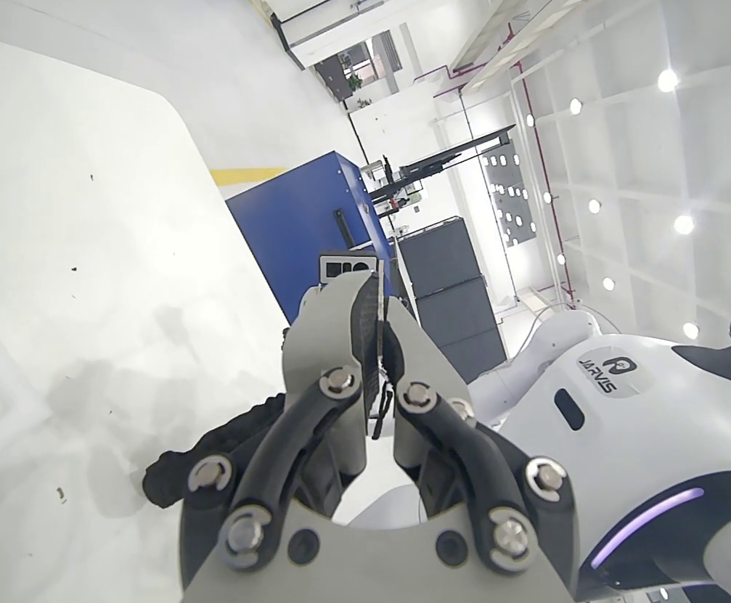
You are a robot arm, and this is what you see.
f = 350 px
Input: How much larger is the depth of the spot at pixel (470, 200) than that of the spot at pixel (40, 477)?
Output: 622 cm
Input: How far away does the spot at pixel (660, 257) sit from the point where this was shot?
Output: 457 cm
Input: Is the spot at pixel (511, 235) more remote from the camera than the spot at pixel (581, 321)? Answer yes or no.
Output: Yes
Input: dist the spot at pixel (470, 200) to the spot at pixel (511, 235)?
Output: 108 cm
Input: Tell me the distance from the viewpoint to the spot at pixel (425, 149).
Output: 692 cm
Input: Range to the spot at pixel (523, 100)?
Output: 621 cm
